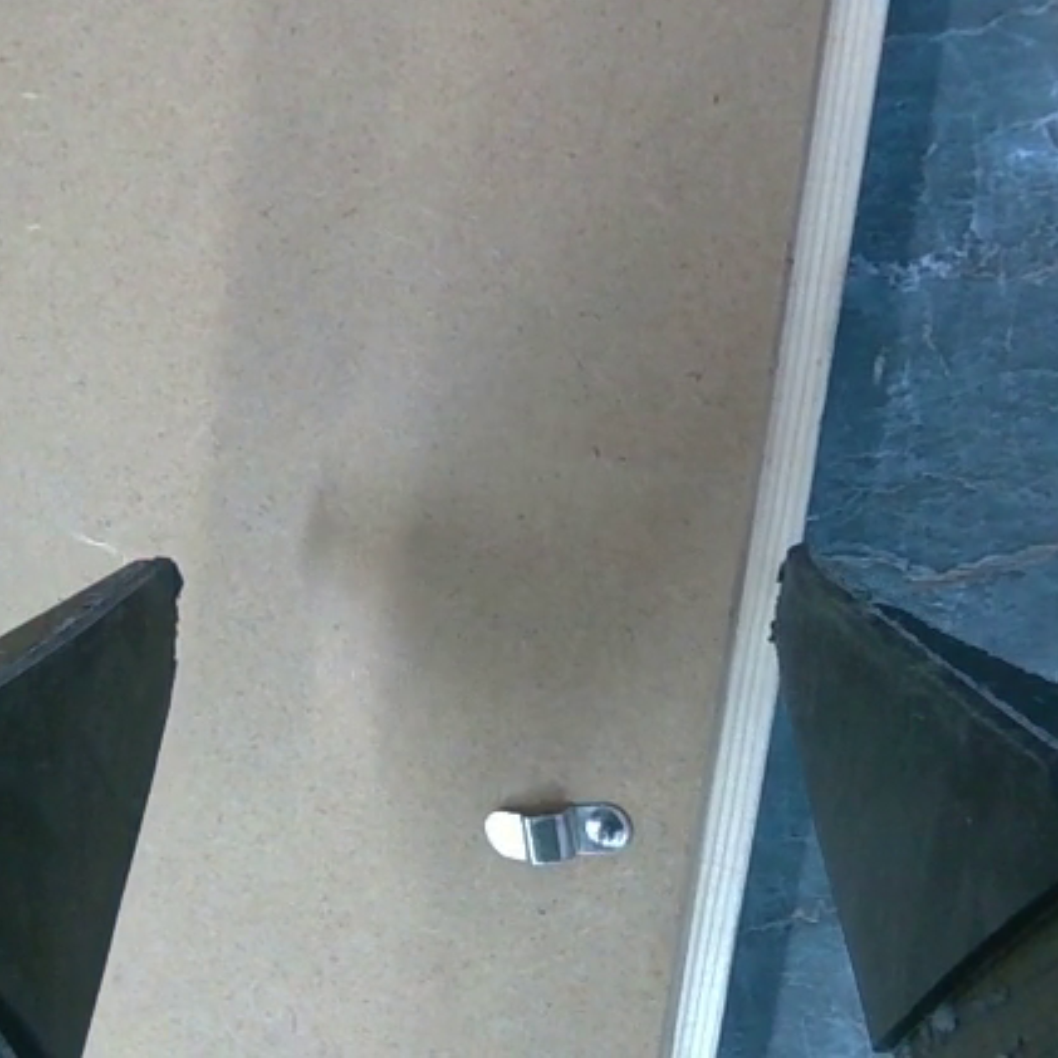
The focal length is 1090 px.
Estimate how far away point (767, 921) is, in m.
0.184
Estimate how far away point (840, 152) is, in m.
0.156
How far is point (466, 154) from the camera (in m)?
0.170
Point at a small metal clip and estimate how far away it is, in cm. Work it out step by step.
Pixel: (574, 833)
Edges: (491, 841), (631, 827)
Span in pixels = √((631 - 491)² + (841 - 827)²) = 141 px
Physical span ≈ 2.3 cm
Depth = focal length · physical span / span in pixels = 1090 · 2.3 / 141 = 17.8 cm
